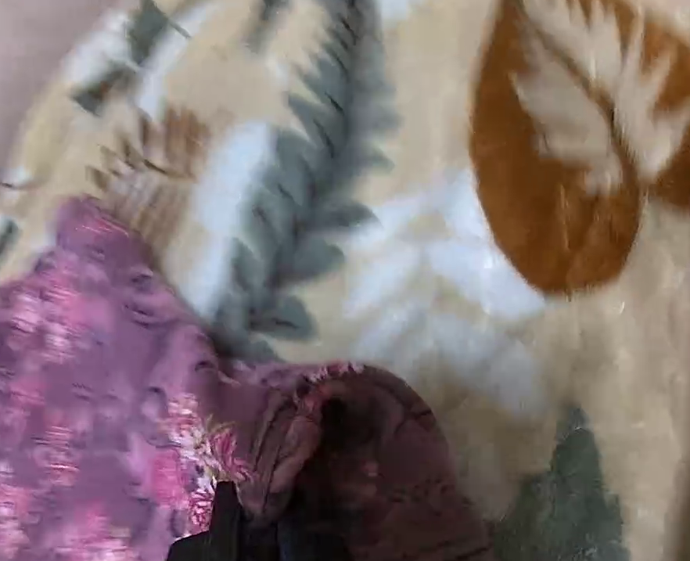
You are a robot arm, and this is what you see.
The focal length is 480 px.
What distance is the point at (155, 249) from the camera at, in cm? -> approximately 23 cm
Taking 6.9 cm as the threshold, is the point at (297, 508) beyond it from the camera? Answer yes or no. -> yes
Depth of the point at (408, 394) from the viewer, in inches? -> approximately 5 in
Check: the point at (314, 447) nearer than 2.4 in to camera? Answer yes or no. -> no
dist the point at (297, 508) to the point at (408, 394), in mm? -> approximately 39 mm
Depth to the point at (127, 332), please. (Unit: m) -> approximately 0.19 m
